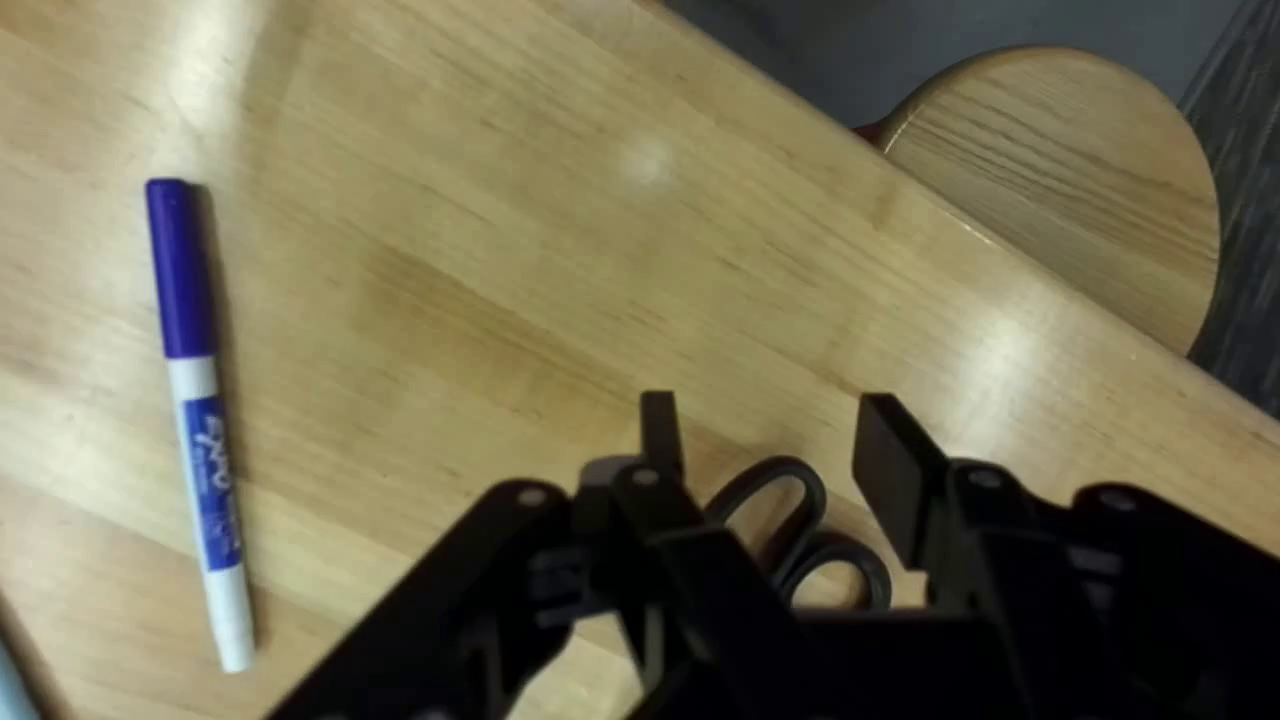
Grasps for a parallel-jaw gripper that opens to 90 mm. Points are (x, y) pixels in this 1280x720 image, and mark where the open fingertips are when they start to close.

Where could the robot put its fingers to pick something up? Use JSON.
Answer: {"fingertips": [[143, 439], [270, 429]]}

